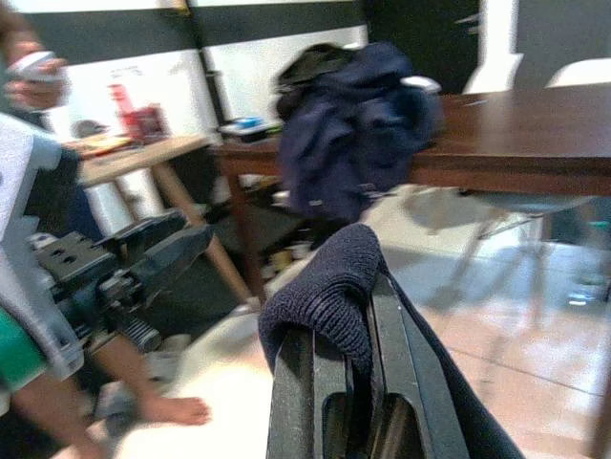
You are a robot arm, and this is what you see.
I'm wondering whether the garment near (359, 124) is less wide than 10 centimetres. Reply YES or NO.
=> NO
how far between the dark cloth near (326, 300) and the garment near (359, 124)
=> Estimated: 61.9 centimetres.
